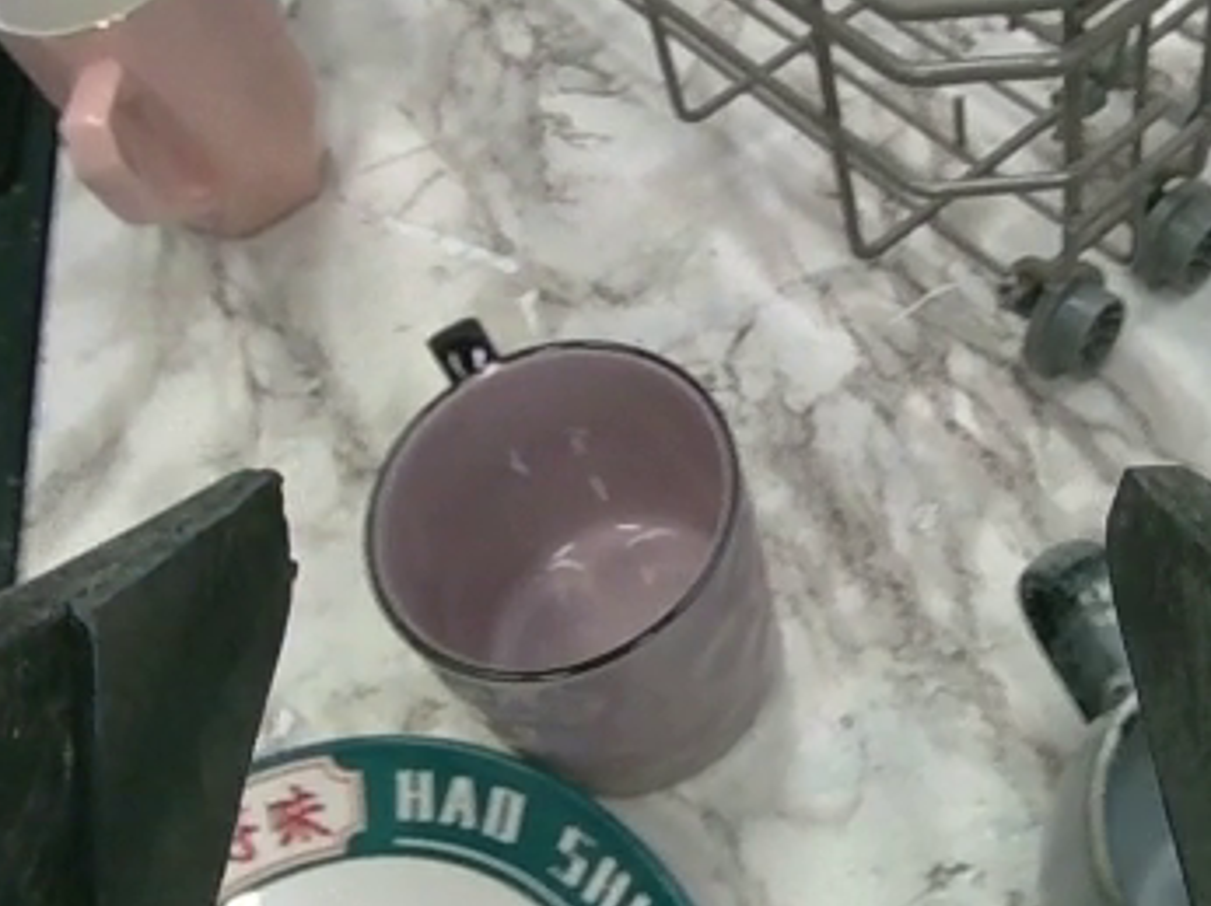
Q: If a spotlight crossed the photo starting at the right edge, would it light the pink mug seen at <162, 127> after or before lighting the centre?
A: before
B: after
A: B: after
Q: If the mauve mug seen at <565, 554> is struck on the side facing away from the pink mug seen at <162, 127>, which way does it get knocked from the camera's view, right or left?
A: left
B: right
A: A: left
